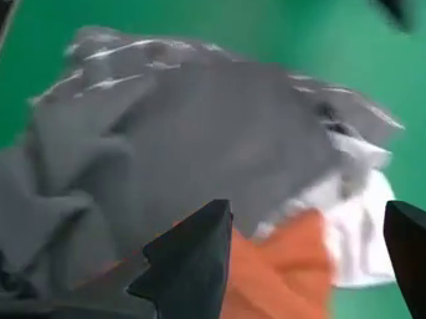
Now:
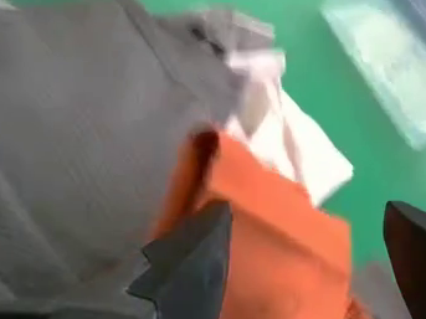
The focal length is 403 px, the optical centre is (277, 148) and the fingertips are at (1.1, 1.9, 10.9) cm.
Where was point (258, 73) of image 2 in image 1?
[362, 157]
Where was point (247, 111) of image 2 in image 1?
[336, 188]
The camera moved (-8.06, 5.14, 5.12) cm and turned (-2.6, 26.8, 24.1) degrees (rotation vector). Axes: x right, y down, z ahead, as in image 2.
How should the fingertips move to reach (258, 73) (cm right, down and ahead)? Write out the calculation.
Match in image 1: (362, 157)
Lens distortion: small
Corrected for the turn = (362, 157) rotated by (2.6, -26.8, -24.1) degrees = (168, 143)
Disparity in x = 168 − 258 = -90 px
Pixels from centre = 168 − 277 = -109 px
Depth = (focal length × move right − pixels from centre × move ahead) ÷ disparity = (403 × (-8.06) − (-109) × 5.12) ÷ (-90) = (-3248.18 − (-558.08)) ÷ (-90) = -2690.1 ÷ (-90) = 29.9 cm
Right of the camera = (x − centre x) × depth ÷ focal length = (258 − 277) × 29.9 ÷ 403 = -1.4 cm
Down from the camera = (y − centre y) × depth ÷ focal length = (73 − 148) × 29.9 ÷ 403 = -5.6 cm
From the fingertips = (right, down, depth) − fingertips = (-1.4, -5.6, 29.9) − (1.1, 1.9, 10.9) = (-2.5, -7.5, 19.0) cm
Between the fingers? no
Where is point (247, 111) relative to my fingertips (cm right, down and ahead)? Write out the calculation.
Match in image 1: (336, 188)
Lens distortion: small
Corrected for the turn = (336, 188) rotated by (2.6, -26.8, -24.1) degrees = (156, 183)
Disparity in x = 156 − 247 = -91 px
Pixels from centre = 156 − 277 = -121 px
Depth = (focal length × move right − pixels from centre × move ahead) ÷ disparity = (403 × (-8.06) − (-121) × 5.12) ÷ (-91) = (-3248.18 − (-619.52)) ÷ (-91) = -2628.66 ÷ (-91) = 28.9 cm
Right of the camera = (x − centre x) × depth ÷ focal length = (247 − 277) × 28.9 ÷ 403 = -2.2 cm
Down from the camera = (y − centre y) × depth ÷ focal length = (111 − 148) × 28.9 ÷ 403 = -2.7 cm
From the fingertips = (right, down, depth) − fingertips = (-2.2, -2.7, 28.9) − (1.1, 1.9, 10.9) = (-3.3, -4.6, 18.0) cm
Between the fingers? no
